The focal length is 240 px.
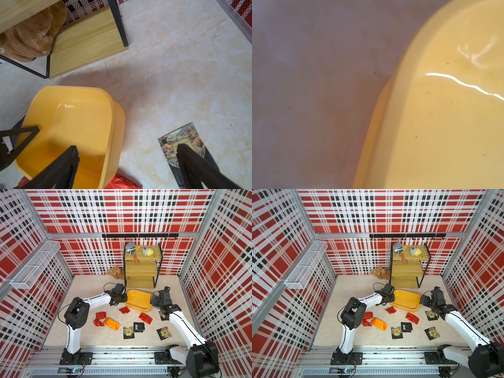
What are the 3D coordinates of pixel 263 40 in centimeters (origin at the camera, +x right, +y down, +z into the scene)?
(-6.2, -2.7, 12.3)

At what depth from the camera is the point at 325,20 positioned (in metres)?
0.139

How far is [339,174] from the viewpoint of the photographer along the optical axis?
13.8cm

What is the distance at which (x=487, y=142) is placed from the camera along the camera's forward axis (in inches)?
6.34

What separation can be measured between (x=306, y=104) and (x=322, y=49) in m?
0.031

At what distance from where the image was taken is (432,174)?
14.7cm

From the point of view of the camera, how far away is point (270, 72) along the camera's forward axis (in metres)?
0.124

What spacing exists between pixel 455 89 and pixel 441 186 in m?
0.055

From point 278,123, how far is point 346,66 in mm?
49

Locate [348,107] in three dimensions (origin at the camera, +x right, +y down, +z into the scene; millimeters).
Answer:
(-18, 7, 141)

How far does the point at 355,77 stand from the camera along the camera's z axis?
145 millimetres

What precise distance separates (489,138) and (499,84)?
1.27 inches

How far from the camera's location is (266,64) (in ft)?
0.403

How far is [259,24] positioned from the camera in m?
0.122

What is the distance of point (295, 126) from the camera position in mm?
128

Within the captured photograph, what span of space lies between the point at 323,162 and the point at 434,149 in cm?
6.5

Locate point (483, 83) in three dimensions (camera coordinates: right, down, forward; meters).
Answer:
(0.064, -0.006, 0.160)
